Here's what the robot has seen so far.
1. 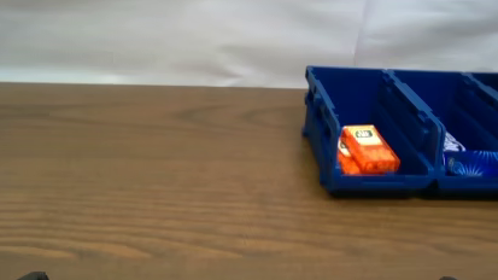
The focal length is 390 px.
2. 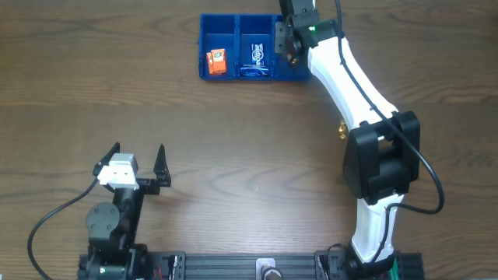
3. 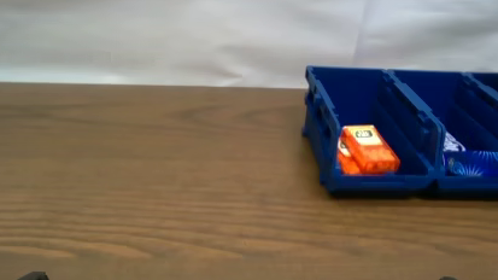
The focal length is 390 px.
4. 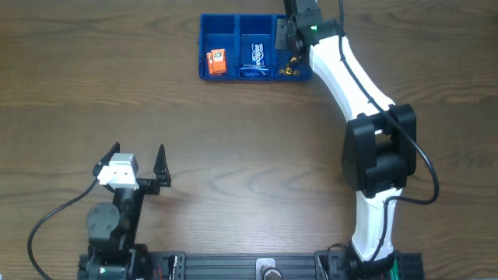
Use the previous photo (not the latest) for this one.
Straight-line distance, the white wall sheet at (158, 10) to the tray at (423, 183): 0.410 meters.
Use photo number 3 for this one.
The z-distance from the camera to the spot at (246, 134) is 0.494 meters.
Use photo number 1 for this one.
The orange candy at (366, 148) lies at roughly 0.389 meters from the camera.
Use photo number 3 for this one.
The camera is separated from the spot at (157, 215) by 0.355 meters.
